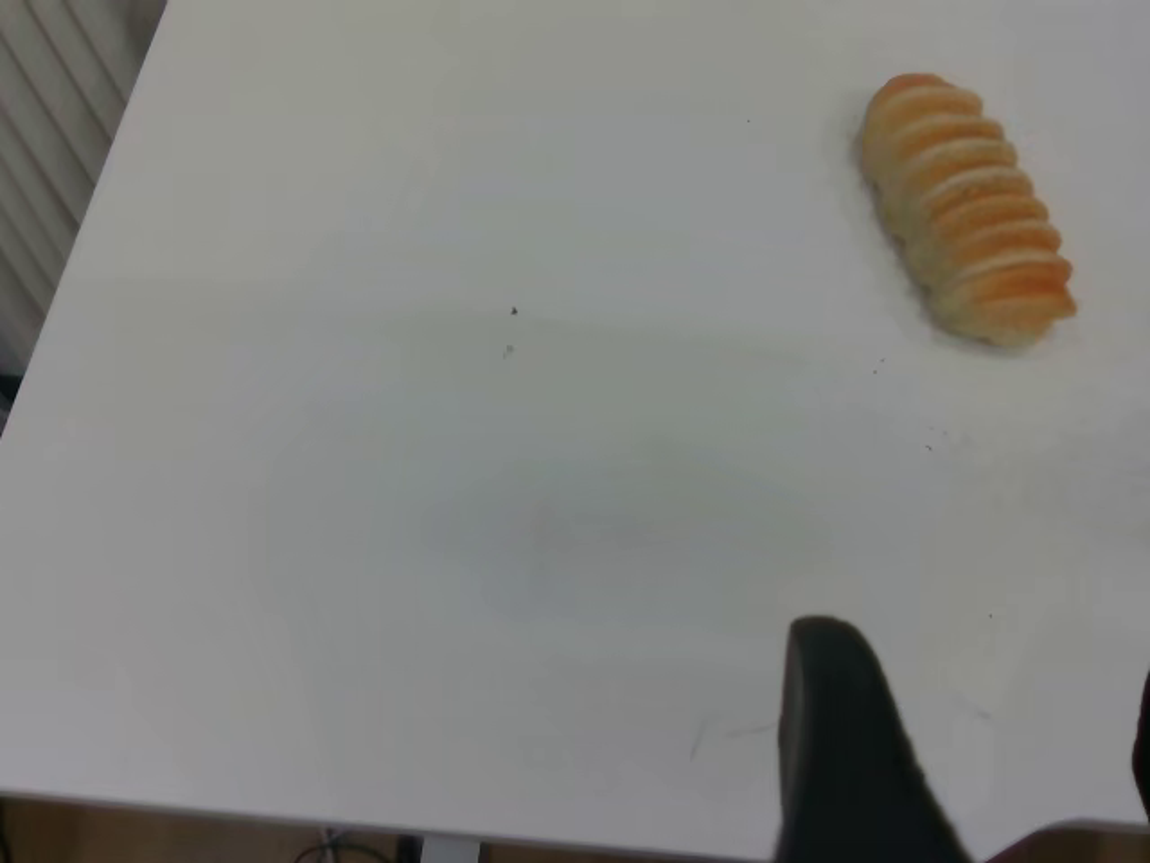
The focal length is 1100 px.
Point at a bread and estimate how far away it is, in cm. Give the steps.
Pixel: (969, 205)
Opposite edges: (891, 81), (1032, 342)
Size in the image = √((1032 - 891)² + (342 - 81)²) = 297 px
Actual size ≈ 14.5 cm
Distance from the camera = focal length · actual size / size in the image = 1100 · 14.5 / 297 = 53.7 cm
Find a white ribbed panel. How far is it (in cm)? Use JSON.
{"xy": [54, 108], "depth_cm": 71.2}
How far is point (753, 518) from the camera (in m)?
0.458
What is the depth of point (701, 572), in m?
0.447
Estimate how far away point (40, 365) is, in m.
0.488
